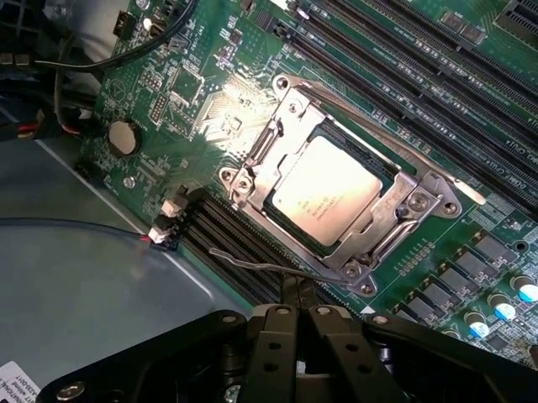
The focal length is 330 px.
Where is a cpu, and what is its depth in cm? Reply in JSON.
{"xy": [324, 190], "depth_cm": 15.5}
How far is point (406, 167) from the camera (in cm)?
14.4
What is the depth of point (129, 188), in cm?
21.0
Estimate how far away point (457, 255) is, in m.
0.147
